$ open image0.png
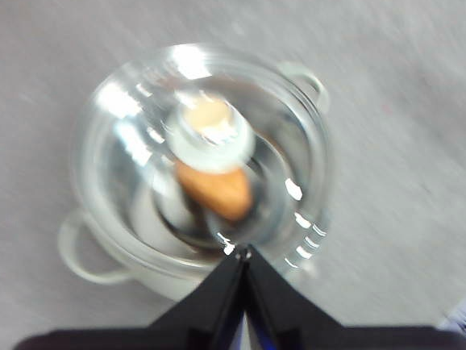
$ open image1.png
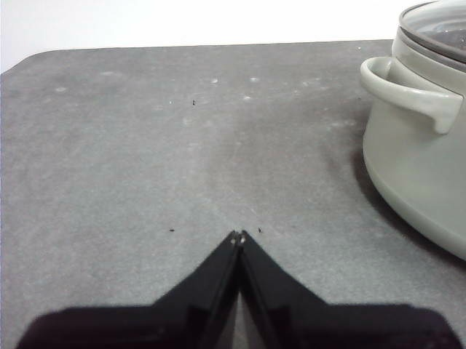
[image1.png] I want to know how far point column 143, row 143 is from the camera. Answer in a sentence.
Point column 143, row 143 has a depth from the camera of 15.1 inches.

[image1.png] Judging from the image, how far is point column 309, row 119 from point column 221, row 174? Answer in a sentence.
Point column 221, row 174 lies at a distance from point column 309, row 119 of about 6.2 inches.

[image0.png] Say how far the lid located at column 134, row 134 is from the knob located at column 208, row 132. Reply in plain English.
Straight-line distance, the lid located at column 134, row 134 to the knob located at column 208, row 132: 5.3 inches.

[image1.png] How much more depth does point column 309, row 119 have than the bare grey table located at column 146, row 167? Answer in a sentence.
The depth gap between the bare grey table located at column 146, row 167 and the farther point column 309, row 119 is 3.1 inches.

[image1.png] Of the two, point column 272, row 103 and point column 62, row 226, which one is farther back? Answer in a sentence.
Of point column 272, row 103 and point column 62, row 226, the one sitting further away is point column 272, row 103.

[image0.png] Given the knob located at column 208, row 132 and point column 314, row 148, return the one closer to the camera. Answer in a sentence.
Of the two, the knob located at column 208, row 132 and point column 314, row 148, the one nearest the camera is the knob located at column 208, row 132.

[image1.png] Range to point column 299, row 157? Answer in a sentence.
The distance between the lens and point column 299, row 157 is 14.0 inches.

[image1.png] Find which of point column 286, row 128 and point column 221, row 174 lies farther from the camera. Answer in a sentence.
Between point column 286, row 128 and point column 221, row 174, the one lying at greater depth is point column 286, row 128.

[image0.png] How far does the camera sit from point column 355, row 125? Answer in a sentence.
From where the picture was taken, point column 355, row 125 is about 21.2 inches away.

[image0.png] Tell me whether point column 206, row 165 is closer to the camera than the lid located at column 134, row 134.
Yes

